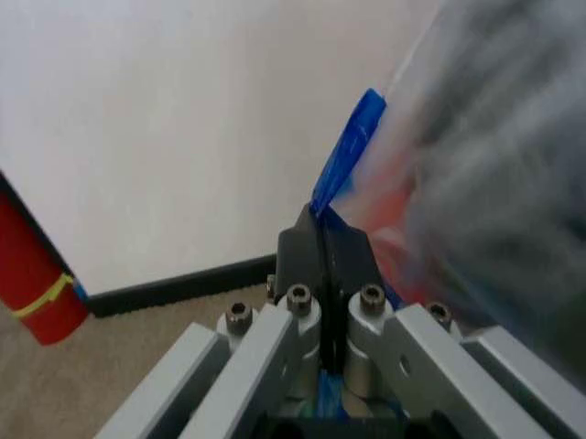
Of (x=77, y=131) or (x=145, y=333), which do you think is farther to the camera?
(x=145, y=333)

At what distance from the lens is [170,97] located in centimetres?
44.8

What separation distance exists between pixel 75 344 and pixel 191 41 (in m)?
0.548

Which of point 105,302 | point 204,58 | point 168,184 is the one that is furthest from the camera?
point 105,302

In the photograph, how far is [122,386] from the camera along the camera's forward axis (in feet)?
1.746

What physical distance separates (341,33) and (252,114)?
158mm

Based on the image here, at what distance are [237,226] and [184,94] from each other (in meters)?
0.195

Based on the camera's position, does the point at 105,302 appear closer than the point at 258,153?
No

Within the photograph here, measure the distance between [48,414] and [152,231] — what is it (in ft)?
1.005

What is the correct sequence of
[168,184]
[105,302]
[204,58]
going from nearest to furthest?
[204,58] → [168,184] → [105,302]

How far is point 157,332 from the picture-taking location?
0.594 m

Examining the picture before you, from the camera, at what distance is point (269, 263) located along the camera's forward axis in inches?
23.06

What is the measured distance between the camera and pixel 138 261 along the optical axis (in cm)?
59.1

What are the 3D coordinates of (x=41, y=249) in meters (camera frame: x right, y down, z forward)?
(-0.505, 0.044, 0.595)

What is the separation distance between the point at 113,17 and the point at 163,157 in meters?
0.161

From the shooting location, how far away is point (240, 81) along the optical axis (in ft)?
1.438

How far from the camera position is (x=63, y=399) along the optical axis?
54.6 centimetres

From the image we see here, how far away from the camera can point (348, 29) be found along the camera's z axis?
0.408 metres

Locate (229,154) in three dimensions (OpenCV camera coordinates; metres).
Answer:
(-0.102, -0.082, 0.490)

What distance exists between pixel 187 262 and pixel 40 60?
0.328 meters

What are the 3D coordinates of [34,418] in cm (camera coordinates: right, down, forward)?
(-46.5, 26.9, 53.3)

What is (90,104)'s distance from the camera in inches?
17.85

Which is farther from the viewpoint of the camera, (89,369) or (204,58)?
(89,369)
